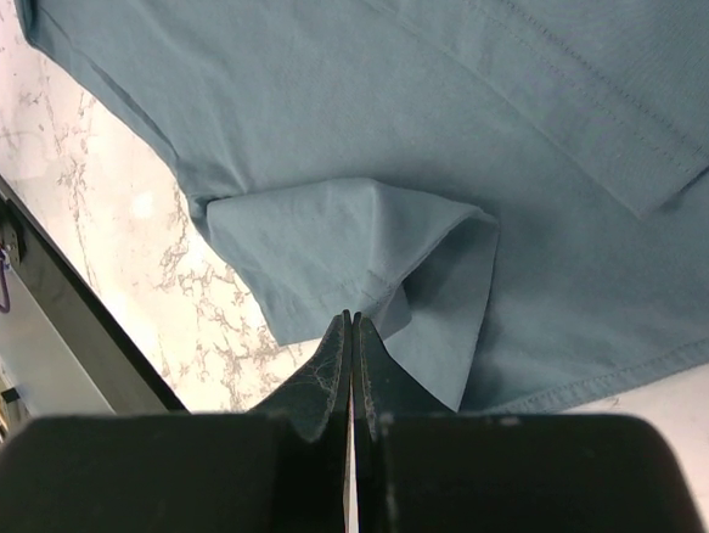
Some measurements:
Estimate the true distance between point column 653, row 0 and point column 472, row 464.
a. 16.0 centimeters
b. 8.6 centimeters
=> a
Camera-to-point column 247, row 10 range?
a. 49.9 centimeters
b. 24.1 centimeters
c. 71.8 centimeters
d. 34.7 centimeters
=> b
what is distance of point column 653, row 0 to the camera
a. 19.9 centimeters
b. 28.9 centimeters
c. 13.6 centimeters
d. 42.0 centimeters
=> c
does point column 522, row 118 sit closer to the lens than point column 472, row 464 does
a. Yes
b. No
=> b
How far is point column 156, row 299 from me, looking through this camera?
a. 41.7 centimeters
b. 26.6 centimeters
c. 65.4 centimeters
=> a
